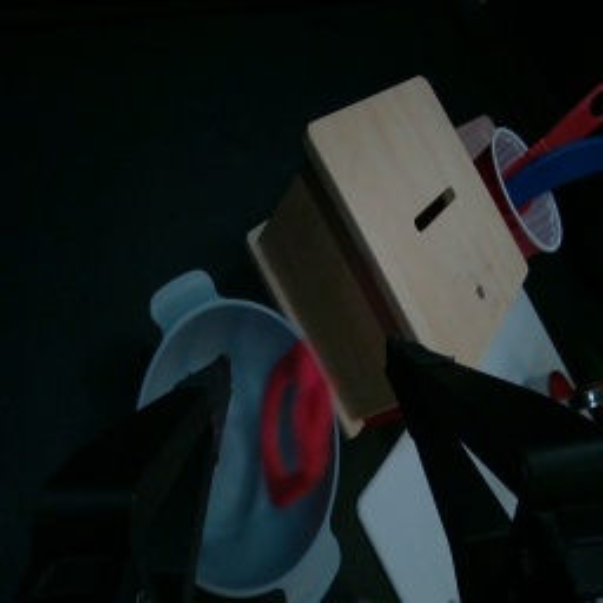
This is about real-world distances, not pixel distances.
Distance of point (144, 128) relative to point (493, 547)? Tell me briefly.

Straight line: 32.1 cm.

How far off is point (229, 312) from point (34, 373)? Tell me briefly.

It comes to 12.5 cm.

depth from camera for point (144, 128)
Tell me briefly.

I'd say 30.8 cm.

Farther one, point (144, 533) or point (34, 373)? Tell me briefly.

That would be point (34, 373).

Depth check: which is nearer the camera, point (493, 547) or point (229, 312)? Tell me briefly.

Point (493, 547), by the look of it.

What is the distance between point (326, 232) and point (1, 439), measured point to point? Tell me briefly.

Best guess: 21.8 cm.

